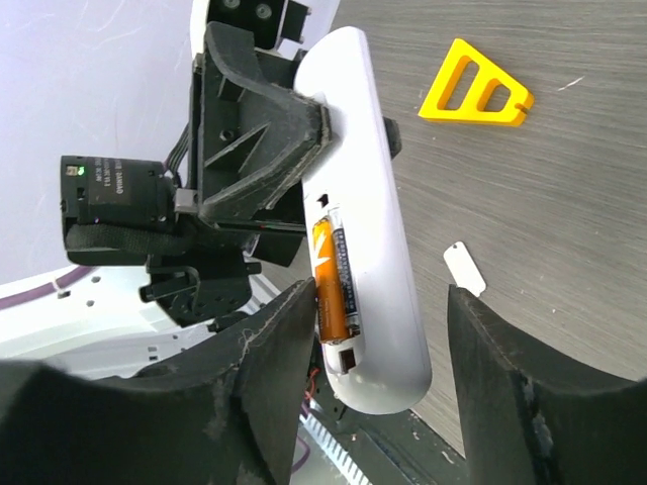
Is the flat yellow plastic triangle at (458, 53) leftward or rightward of the gripper?
right

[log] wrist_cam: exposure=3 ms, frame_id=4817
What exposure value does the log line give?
3 ms

how far forward along the tool axis is the slim white plastic remote control at (373, 232) relative to the finger tips
Roughly is fine.
1 centimeter

Along the gripper's forward direction, how far do the fingertips have left to the flat yellow plastic triangle at (458, 53)? Roughly is fine.
39 centimeters

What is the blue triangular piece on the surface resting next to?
The triangular piece on the surface is yellow, not blue.

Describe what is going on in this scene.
A black robot gripper is holding up a long white plastic device, seen from another gripper whose dark fingers are at the bottom of the view. Below is a grey wood-grain surface with a yellow triangular piece and a small white piece lying on it.

The batteries at (331, 283), left of the hand or right of it?
left

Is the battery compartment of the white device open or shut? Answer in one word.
Open

